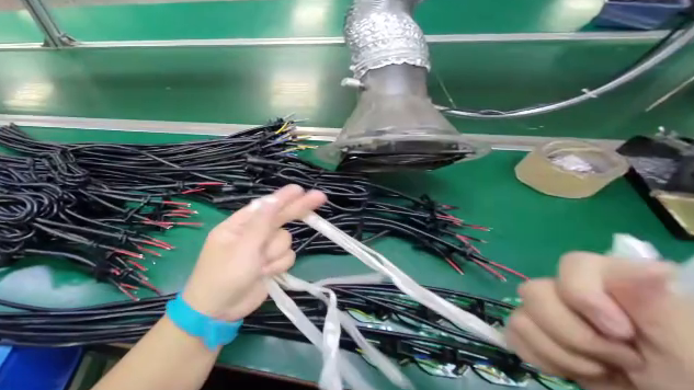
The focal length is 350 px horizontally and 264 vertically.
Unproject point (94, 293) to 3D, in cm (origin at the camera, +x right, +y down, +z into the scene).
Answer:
(-31.4, 17.4, 38.8)

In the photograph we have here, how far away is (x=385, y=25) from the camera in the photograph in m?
0.43

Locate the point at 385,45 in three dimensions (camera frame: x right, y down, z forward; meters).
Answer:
(0.043, -0.230, 0.418)

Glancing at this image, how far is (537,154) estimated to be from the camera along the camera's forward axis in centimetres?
52.7

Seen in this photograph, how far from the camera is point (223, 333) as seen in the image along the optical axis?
0.25m

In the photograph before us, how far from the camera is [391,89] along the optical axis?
1.386 ft

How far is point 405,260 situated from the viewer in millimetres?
438

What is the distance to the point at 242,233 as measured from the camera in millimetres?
252

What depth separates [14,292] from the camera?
1.077 feet

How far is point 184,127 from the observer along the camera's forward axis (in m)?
0.64

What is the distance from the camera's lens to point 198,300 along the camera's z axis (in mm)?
237

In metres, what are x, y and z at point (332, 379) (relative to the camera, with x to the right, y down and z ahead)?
(-0.014, 0.154, 0.250)
